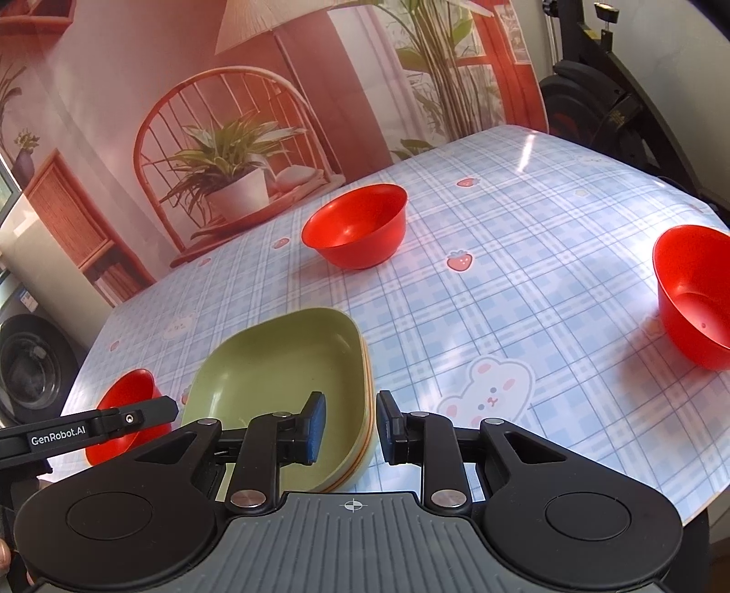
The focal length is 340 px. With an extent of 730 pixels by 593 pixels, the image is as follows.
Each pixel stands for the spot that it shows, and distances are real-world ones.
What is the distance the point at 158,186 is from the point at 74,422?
682 millimetres

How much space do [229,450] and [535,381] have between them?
18.9 centimetres

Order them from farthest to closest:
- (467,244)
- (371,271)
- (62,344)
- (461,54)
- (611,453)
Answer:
(62,344) → (461,54) → (371,271) → (467,244) → (611,453)

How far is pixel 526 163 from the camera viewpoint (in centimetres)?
37.9

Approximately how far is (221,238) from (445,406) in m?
0.699

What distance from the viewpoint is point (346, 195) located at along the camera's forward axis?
1.259 feet

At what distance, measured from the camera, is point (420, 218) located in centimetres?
37.9

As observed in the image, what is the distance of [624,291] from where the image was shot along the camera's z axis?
0.660 ft

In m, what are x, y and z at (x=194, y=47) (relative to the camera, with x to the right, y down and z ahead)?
(-0.301, -0.528, 0.455)

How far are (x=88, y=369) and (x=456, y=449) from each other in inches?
26.73

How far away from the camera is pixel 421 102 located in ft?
1.972

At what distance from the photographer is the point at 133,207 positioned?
0.659 meters

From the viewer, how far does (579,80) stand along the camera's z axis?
496 mm

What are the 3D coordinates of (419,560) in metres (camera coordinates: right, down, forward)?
(0.011, 0.037, 0.041)

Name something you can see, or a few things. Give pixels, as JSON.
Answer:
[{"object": "edge bowl", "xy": [693, 300]}]

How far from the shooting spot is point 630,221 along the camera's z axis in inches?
9.44

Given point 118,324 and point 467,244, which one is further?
point 118,324

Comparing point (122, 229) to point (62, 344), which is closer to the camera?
point (122, 229)
